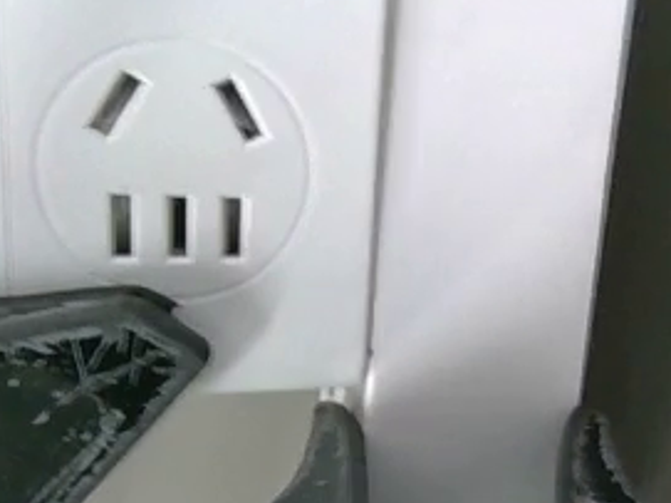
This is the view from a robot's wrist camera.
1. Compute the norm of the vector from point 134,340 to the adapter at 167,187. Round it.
approximately 2cm
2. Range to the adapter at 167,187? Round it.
approximately 12cm
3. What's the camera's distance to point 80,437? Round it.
approximately 12cm
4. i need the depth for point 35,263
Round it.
approximately 12cm
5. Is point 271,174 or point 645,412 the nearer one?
point 271,174
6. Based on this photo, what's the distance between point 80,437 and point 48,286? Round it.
approximately 2cm
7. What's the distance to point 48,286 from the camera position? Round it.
approximately 12cm
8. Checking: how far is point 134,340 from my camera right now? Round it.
approximately 12cm
